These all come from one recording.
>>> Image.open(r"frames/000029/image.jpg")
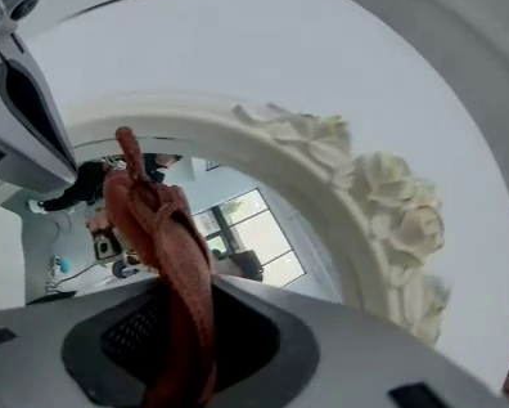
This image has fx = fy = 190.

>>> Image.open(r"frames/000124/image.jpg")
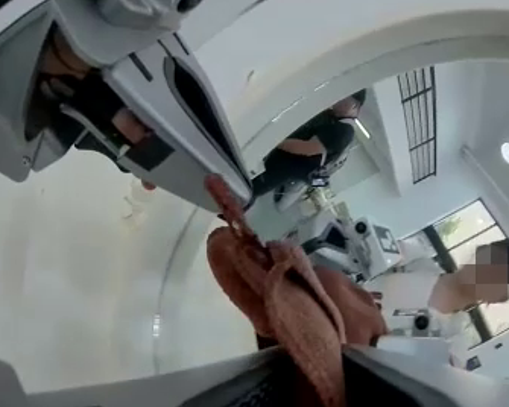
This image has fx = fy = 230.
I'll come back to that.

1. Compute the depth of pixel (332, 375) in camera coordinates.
~2.8 inches
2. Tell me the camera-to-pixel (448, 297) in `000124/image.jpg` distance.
~17.5 inches
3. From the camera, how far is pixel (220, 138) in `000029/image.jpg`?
~6.9 inches
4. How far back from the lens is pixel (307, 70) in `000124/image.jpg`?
~9.2 inches
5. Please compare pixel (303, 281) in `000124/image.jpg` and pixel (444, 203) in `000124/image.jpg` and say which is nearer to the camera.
Pixel (303, 281) in `000124/image.jpg`
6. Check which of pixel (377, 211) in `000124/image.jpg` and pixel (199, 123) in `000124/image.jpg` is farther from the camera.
Pixel (377, 211) in `000124/image.jpg`
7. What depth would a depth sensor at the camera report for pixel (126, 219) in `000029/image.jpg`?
~3.7 inches
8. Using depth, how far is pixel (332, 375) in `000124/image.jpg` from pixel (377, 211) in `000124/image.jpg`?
~264.3 inches
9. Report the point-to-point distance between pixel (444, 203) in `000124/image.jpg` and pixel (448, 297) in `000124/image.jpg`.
~251.7 inches
